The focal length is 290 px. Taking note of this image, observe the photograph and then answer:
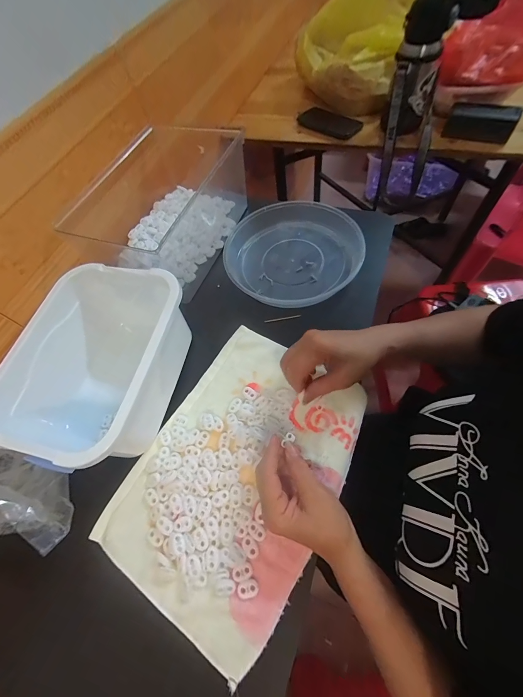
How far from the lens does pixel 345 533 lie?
0.28 m

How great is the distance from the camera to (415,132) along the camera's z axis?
69.2 cm

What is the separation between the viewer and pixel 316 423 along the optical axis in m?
0.39

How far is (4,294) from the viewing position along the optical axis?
1.361 ft

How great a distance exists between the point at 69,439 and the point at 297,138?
0.85m

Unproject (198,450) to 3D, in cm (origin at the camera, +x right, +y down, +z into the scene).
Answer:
(-8.3, 13.3, 38.6)

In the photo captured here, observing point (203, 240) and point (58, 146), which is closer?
point (58, 146)

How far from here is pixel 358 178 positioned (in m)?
2.05

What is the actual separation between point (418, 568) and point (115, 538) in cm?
32.7

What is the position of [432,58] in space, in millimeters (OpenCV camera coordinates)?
(345, -587, 565)

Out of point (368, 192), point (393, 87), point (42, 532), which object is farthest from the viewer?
point (368, 192)

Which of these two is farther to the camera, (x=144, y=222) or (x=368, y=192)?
(x=368, y=192)

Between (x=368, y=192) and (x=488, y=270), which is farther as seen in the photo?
(x=368, y=192)

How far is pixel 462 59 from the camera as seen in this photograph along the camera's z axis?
0.60 meters

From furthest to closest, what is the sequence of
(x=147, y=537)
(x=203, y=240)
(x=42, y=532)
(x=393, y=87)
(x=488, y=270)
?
1. (x=488, y=270)
2. (x=393, y=87)
3. (x=203, y=240)
4. (x=147, y=537)
5. (x=42, y=532)

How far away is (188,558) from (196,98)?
1517mm

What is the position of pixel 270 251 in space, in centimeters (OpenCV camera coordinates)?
(1.7, -18.2, 53.6)

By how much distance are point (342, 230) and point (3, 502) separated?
1.956 feet

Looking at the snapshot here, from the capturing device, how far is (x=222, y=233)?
1.887 feet

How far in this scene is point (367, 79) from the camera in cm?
68.5

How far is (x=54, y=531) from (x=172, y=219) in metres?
0.53

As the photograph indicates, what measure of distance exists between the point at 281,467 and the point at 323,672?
81.2 cm

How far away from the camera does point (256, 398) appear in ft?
1.33
